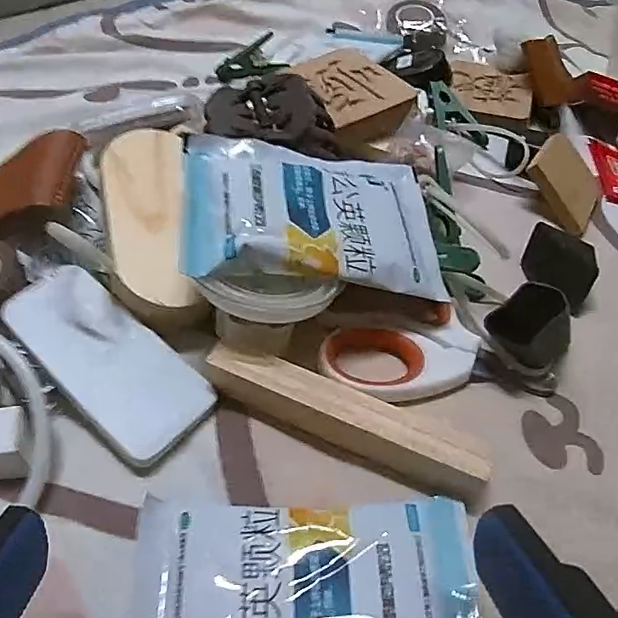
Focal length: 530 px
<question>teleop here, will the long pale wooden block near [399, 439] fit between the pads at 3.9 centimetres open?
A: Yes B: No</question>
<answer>A: Yes</answer>
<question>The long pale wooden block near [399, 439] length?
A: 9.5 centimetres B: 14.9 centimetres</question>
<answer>A: 9.5 centimetres</answer>
